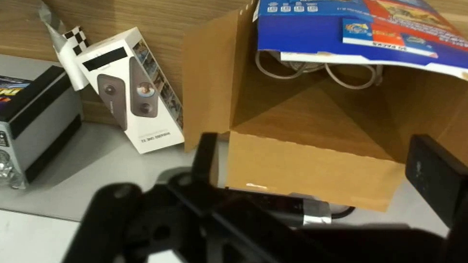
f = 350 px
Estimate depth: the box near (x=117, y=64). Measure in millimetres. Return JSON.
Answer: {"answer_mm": 619}
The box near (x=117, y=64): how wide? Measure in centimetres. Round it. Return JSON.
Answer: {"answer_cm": 12}
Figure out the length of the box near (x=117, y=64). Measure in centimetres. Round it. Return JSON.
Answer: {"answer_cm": 23}
